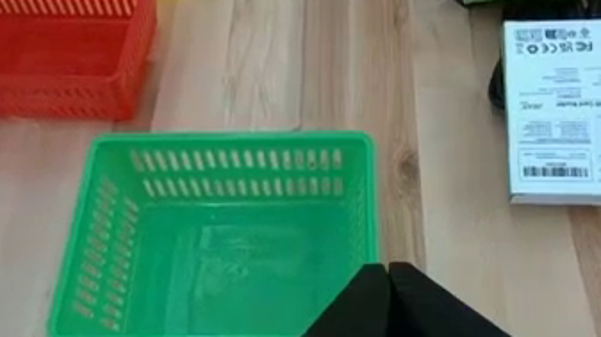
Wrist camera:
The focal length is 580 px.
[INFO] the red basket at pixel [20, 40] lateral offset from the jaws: left 0.242 meters
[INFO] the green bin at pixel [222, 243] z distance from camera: 0.340 meters
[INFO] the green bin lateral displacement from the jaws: left 0.080 meters
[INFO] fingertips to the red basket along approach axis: 0.329 meters
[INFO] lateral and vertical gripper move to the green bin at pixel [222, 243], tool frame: left 0.080 meters, down 0.090 meters
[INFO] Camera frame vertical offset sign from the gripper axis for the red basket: up
